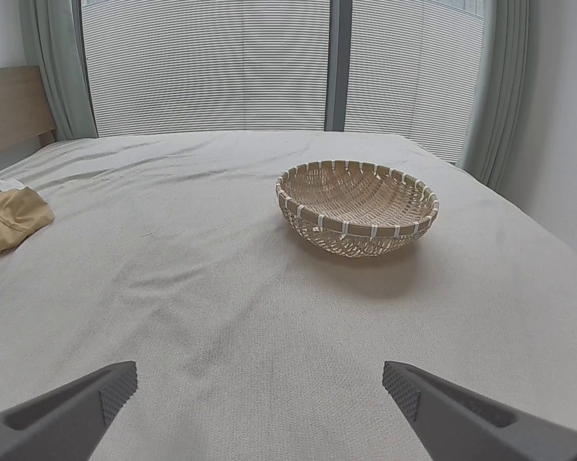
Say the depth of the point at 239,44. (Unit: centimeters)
121.3 cm

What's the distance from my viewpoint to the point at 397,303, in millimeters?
323 mm

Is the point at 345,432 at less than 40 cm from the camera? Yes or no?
Yes

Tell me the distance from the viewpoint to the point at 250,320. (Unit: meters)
0.291 m

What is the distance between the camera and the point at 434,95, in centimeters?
133.3 cm

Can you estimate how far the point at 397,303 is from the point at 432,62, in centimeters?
151.2 cm

